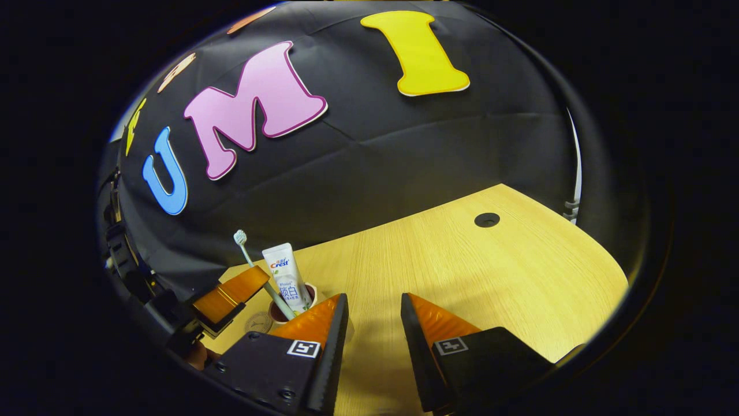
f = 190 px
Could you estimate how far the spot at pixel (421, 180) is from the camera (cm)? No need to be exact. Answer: Roughly 44 cm from the viewpoint.
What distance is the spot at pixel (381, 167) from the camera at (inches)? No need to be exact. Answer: Its depth is about 16 in.
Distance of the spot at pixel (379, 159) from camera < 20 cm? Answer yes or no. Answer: no
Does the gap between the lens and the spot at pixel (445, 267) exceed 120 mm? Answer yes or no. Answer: yes
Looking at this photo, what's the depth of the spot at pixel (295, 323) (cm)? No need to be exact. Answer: 9 cm, roughly.
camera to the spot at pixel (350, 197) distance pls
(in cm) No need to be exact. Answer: It's about 46 cm away.
